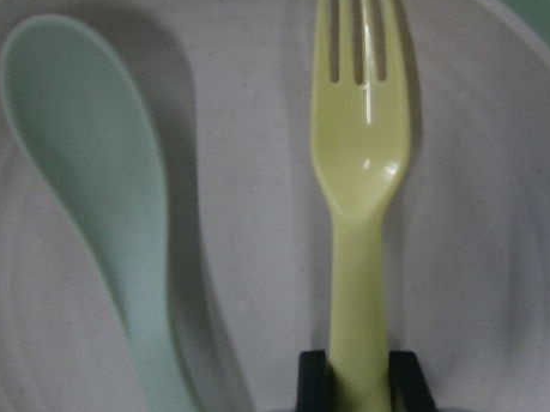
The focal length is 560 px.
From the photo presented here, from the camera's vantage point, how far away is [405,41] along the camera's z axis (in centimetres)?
13.8

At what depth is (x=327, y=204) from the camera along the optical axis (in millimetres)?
156

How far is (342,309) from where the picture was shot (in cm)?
14.9

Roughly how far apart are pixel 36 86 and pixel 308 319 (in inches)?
3.81

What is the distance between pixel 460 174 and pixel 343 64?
1.69 inches

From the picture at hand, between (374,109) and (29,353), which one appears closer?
(374,109)

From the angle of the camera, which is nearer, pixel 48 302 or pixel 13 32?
pixel 13 32

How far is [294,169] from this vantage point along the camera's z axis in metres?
0.156

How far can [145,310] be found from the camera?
15.3 cm

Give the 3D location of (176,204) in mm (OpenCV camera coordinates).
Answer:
(-28, -1, 161)

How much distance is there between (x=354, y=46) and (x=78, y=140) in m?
0.078

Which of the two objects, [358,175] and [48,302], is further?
[48,302]

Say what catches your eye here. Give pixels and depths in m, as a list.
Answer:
- grey-green spoon (98, 198): 0.156 m
- pale-yellow fork (361, 186): 0.149 m

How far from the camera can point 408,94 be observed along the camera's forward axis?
0.470 ft

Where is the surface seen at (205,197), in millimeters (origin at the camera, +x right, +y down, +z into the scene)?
(-20, -3, 161)

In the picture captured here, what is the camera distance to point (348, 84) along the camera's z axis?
146 millimetres

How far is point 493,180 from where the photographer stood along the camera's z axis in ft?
0.469

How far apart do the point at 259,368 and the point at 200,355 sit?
1.8 centimetres
